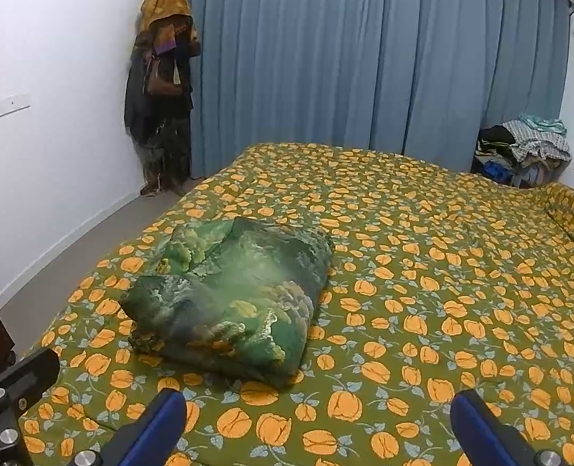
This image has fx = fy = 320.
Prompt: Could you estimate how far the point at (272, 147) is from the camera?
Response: The depth is 158.6 centimetres.

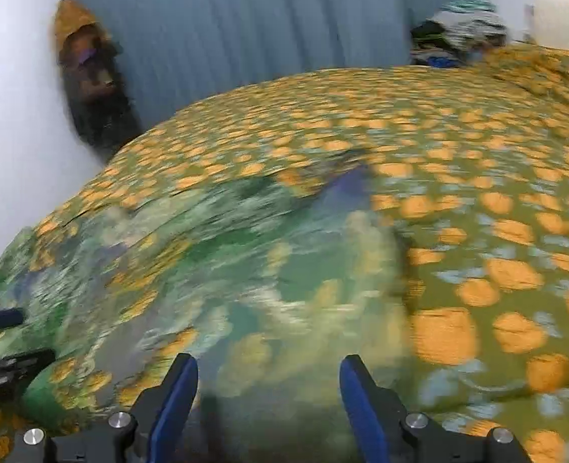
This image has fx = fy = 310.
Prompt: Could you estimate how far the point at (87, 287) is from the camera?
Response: The depth is 23.4 centimetres.

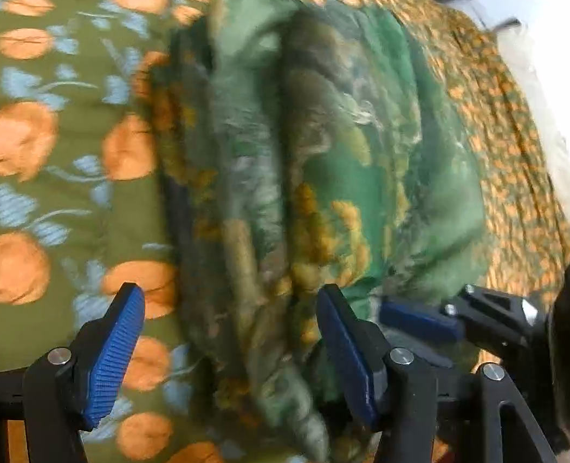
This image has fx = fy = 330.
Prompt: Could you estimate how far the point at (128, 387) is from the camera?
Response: The depth is 13.2 centimetres.

